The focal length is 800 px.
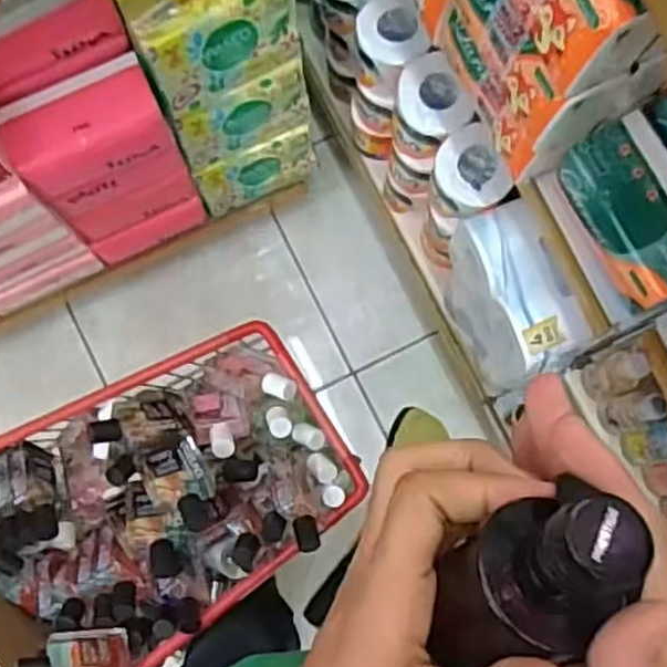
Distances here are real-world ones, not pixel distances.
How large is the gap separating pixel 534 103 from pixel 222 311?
0.77m

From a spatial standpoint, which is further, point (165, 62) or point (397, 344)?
point (397, 344)

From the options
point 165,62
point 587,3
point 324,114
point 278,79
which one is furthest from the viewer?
point 324,114

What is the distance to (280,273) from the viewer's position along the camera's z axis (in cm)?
140.4

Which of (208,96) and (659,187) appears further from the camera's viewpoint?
(208,96)

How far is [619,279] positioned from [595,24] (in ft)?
0.97

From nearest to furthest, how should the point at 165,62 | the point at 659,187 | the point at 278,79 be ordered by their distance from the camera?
the point at 659,187 < the point at 165,62 < the point at 278,79

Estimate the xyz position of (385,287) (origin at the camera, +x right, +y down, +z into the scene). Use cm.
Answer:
(8.7, -7.5, 139.0)

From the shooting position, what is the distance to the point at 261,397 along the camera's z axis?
2.783ft

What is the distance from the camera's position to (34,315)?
1.37 meters

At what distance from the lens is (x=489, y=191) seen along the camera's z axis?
103.5cm

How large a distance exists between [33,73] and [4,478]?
479mm

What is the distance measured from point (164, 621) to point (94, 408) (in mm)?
232

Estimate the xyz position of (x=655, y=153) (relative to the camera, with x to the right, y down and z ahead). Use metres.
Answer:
(0.310, -0.171, 0.816)

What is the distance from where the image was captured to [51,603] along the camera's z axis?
763mm

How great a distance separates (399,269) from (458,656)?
111.0 centimetres

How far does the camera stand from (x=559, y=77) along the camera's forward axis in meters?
0.70

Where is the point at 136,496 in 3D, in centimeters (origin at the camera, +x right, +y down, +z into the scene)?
(-19.0, 15.7, 75.4)

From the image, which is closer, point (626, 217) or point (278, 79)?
point (626, 217)

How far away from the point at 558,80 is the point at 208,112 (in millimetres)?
502

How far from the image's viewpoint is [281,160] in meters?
1.23

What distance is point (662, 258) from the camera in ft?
2.63

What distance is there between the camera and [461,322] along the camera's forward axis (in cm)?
119.9
